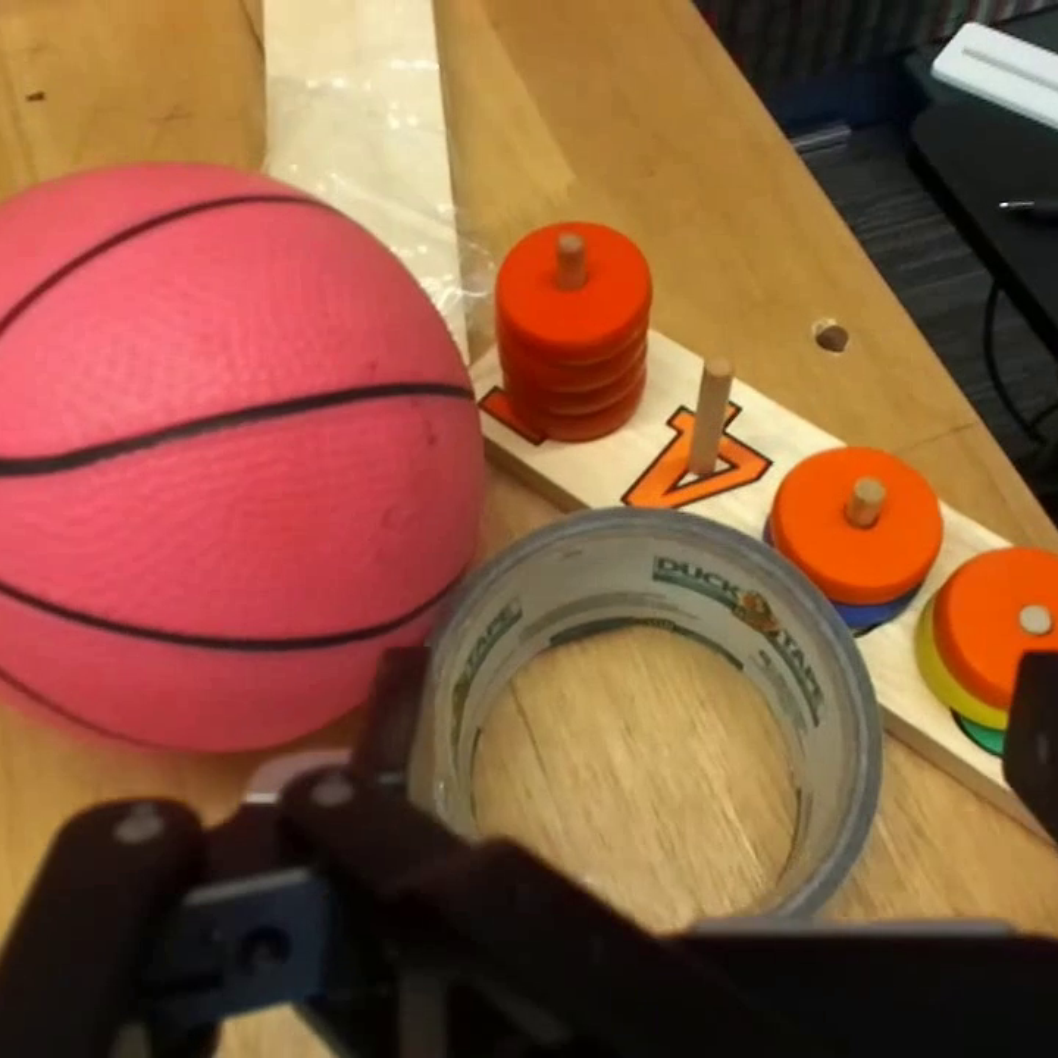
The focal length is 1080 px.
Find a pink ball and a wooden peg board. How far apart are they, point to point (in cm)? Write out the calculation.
Pink ball: pixel (178, 456), depth ≈ 16.6 cm
Wooden peg board: pixel (905, 675), depth ≈ 24.3 cm
Offset across the image ≈ 14.6 cm
Depth offset = 24.3 - 16.6 = 7.7 cm
Distance = √(offset across the image² + depth offset²) = √(14.6² + 7.7²) = 16.5 cm
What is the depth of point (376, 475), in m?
0.182
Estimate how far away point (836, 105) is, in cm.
147.2
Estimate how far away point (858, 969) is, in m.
0.092
